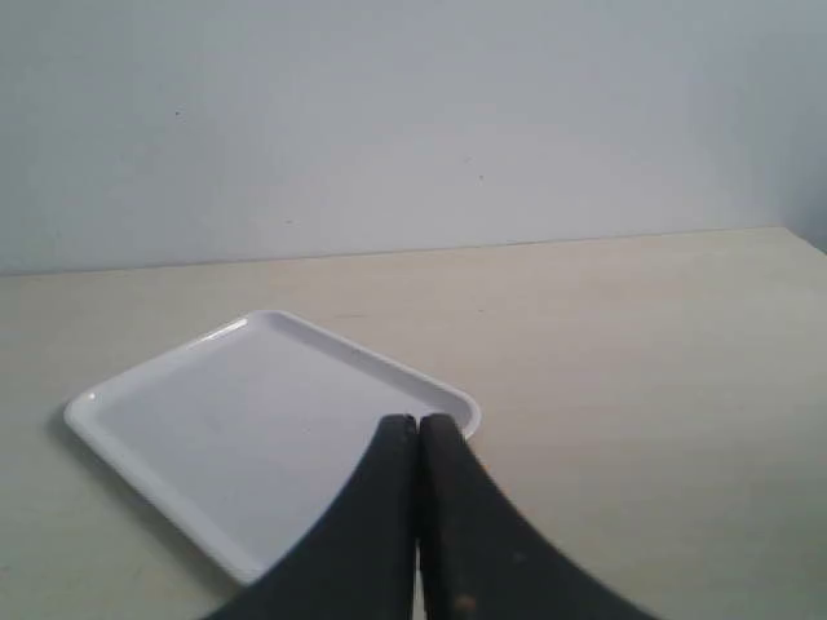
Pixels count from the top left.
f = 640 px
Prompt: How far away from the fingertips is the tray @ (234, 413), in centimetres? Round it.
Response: 38 centimetres

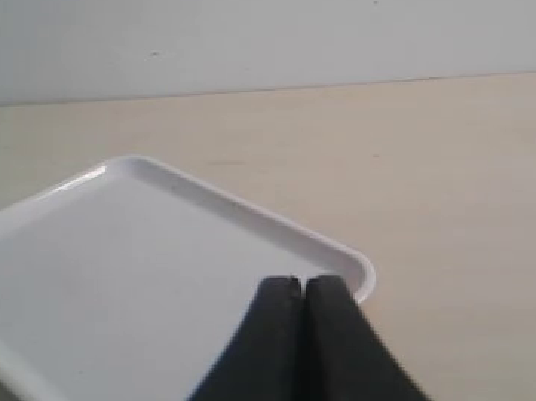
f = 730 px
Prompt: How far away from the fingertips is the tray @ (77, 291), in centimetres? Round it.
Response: 37 centimetres

